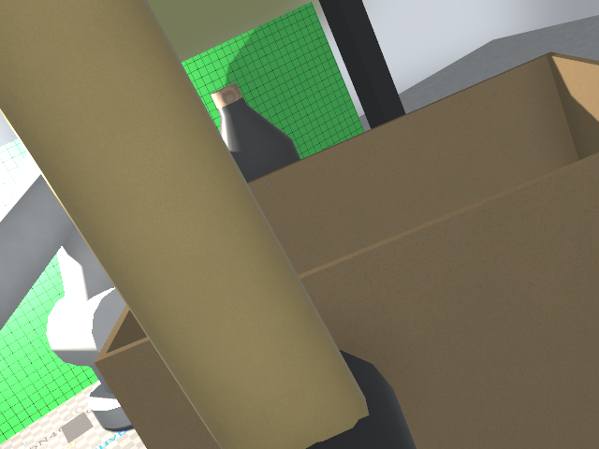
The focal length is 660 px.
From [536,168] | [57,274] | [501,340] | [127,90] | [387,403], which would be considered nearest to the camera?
[127,90]

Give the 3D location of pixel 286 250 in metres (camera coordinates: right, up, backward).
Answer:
(-0.013, -0.027, -0.687)

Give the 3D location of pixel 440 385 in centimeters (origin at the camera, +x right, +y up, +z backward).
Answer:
(8.6, -9.8, -40.2)

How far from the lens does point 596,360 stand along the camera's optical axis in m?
0.40

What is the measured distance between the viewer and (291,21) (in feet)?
3.49

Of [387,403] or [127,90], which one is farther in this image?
[387,403]

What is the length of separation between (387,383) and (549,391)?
0.11m

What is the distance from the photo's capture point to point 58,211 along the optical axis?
72.7cm

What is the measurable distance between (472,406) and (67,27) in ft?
1.03

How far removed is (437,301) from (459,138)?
0.31 meters

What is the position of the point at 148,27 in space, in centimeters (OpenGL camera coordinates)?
(-5.7, 7.5, -25.0)

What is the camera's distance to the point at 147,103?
24.3 cm

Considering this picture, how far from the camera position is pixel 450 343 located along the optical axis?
0.39 metres

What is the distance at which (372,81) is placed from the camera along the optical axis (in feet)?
9.16

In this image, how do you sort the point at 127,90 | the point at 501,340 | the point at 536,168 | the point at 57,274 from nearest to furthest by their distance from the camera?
the point at 127,90, the point at 501,340, the point at 536,168, the point at 57,274

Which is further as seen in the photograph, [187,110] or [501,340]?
[501,340]

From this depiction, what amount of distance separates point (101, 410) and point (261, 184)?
1.139 ft

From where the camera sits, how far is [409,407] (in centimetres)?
40.7

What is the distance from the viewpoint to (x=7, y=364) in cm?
89.2

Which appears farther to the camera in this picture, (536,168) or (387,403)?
(536,168)

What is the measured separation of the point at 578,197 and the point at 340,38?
2.56 m

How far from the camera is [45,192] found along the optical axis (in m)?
0.73

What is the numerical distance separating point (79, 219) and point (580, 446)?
1.115ft
